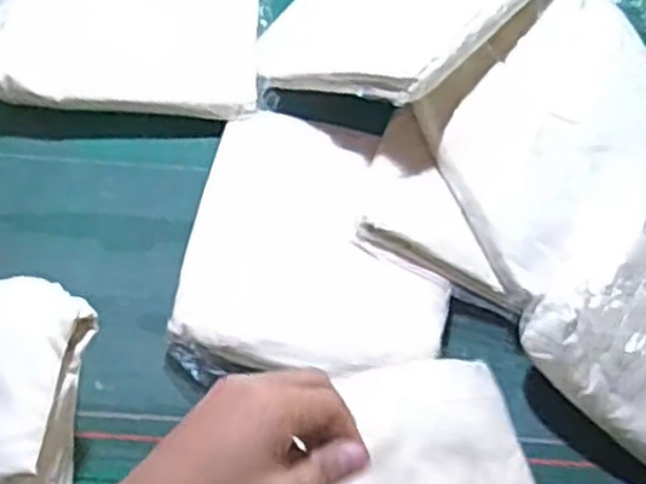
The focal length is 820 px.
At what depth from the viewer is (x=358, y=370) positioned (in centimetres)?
57.6

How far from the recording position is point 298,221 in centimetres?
64.1

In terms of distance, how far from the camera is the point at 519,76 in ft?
2.18

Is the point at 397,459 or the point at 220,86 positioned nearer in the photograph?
the point at 397,459

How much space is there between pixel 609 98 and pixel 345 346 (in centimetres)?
28.9

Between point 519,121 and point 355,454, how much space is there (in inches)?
14.14

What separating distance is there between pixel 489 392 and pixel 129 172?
364 mm

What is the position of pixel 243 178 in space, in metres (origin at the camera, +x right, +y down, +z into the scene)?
(-0.064, -0.048, 0.663)

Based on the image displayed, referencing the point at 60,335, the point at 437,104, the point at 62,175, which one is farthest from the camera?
the point at 62,175

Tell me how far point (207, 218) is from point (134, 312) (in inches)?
3.69

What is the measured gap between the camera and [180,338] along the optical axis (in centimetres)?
58.8

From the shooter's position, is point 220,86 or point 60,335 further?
point 220,86

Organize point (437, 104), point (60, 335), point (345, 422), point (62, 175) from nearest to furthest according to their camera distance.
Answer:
point (345, 422), point (60, 335), point (437, 104), point (62, 175)

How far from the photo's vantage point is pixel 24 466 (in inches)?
17.31

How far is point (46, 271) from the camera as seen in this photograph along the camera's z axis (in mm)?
653

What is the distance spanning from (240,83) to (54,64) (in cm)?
14.9

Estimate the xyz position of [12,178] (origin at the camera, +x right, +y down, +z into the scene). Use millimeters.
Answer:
(-263, -51, 700)

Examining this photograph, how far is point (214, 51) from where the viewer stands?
72.4 centimetres

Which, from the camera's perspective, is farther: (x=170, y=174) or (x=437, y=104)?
(x=170, y=174)

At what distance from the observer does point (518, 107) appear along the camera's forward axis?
0.66 m

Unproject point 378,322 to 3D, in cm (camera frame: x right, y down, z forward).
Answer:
(4.1, 6.1, 60.5)

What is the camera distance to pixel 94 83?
2.250ft

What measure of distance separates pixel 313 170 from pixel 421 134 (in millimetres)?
89
